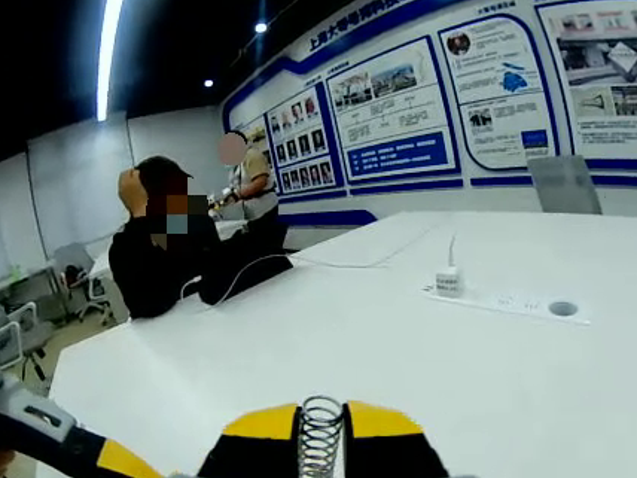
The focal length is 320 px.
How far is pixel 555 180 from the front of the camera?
102.0 cm

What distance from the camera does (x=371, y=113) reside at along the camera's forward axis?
8.279 feet

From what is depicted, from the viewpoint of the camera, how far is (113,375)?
368mm

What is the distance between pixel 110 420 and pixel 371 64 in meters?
2.756

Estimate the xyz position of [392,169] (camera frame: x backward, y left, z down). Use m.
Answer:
(-2.567, -0.622, -0.599)

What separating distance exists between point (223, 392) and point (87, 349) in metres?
0.400

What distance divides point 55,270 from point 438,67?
451.1 centimetres

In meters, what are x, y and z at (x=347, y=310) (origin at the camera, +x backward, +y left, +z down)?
(-0.457, -0.043, 0.106)

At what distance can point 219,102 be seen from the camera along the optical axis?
4578mm

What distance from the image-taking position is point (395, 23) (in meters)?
2.006

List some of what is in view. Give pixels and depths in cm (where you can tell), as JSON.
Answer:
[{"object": "small coil spring", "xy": [322, 444]}, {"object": "person", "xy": [176, 255], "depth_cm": 70.0}]

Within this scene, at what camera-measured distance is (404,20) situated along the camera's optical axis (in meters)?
1.935

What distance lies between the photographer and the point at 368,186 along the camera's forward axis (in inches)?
112.23

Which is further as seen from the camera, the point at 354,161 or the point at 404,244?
the point at 354,161

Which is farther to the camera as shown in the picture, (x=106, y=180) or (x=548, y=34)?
(x=106, y=180)

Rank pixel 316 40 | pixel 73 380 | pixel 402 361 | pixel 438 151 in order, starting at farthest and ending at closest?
1. pixel 316 40
2. pixel 438 151
3. pixel 73 380
4. pixel 402 361

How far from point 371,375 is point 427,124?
7.401 feet

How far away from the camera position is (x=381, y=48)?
2191mm
